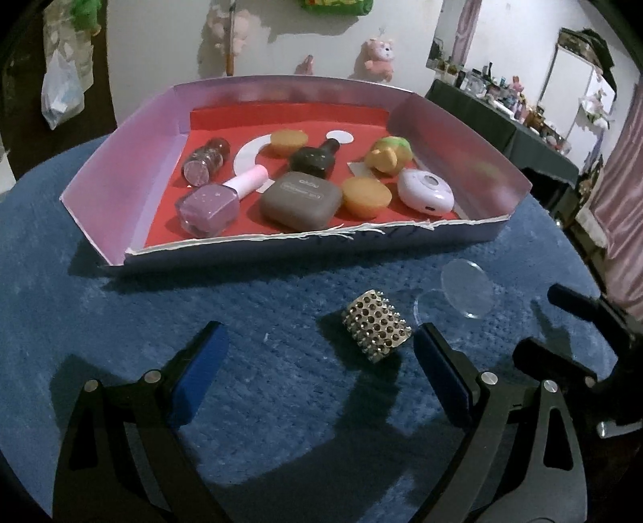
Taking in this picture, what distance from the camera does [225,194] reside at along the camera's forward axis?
0.145 meters

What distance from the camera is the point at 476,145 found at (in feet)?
0.640

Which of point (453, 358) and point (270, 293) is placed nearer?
point (453, 358)

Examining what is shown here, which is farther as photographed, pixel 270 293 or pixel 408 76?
pixel 408 76

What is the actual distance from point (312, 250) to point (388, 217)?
0.275 ft

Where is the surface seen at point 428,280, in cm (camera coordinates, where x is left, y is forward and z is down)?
(-7.2, 15.3, 1.6)

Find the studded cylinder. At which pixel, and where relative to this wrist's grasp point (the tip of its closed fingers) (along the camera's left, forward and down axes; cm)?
[377,326], offset (-2.7, -2.2, -0.3)

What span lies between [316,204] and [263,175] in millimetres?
58

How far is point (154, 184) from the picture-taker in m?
0.179

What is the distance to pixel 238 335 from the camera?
11.5 cm

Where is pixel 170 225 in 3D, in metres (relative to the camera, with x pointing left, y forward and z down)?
(0.104, 0.151, -0.022)

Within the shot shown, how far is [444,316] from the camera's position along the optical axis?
137mm

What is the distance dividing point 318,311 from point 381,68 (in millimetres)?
1323

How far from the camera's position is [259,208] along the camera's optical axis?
6.75 inches

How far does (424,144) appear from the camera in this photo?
0.896 ft

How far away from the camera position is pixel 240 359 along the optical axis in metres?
0.107

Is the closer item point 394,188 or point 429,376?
point 429,376

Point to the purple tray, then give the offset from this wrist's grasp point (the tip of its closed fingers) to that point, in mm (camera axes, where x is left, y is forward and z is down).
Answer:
(442, 237), offset (-85, 25, -48)

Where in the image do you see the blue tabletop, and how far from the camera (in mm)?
[281, 402], 97 mm

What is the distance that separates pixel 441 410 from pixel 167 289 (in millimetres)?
165
